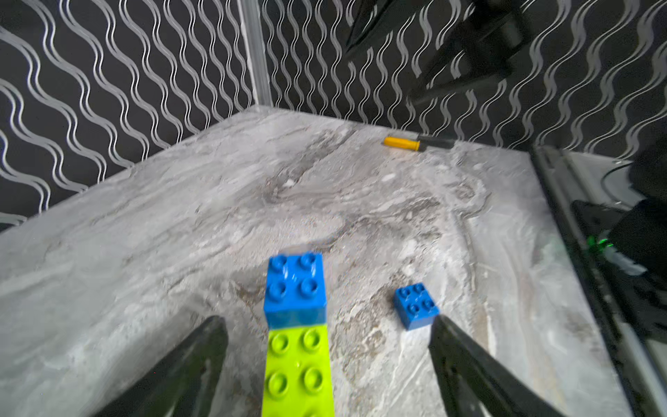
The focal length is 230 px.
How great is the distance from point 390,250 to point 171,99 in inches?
21.29

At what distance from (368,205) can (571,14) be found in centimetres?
46.1

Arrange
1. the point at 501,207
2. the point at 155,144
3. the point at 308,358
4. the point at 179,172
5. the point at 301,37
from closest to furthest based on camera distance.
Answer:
1. the point at 308,358
2. the point at 501,207
3. the point at 179,172
4. the point at 155,144
5. the point at 301,37

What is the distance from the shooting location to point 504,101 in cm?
50.4

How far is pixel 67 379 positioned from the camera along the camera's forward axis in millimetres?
195

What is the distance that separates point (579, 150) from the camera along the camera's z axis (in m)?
0.495

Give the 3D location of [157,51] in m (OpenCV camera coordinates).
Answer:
(-0.343, -0.273, 0.467)

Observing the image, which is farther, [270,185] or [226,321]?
[270,185]

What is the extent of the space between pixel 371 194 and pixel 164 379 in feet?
1.141

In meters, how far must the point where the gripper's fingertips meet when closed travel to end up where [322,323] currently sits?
0.025

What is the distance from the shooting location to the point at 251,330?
22.6 cm

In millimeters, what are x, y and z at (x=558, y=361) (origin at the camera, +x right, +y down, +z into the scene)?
(204, 137, 207)

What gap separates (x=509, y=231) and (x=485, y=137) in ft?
1.045

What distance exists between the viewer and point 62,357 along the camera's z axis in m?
0.207

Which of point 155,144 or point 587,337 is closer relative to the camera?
point 587,337

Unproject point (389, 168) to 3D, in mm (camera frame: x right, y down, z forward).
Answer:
(117, -53, 449)

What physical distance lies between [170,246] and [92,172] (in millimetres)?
252

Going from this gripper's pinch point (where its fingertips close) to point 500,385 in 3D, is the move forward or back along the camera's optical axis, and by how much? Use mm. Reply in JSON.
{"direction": "back", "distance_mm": 35}

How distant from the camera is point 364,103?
0.645 meters

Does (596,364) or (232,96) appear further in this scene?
(232,96)

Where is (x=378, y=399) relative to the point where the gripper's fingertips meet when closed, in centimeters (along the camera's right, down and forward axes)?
(4.0, 10.1, 9.1)

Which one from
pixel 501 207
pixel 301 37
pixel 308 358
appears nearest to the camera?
pixel 308 358

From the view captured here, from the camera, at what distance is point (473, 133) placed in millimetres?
564

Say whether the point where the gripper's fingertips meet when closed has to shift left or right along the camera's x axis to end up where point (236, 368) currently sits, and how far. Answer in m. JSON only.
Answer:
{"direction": "left", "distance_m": 0.080}

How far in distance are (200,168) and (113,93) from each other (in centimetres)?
18.5

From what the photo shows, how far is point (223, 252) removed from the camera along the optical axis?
295 millimetres

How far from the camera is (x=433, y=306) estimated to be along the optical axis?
0.732 ft
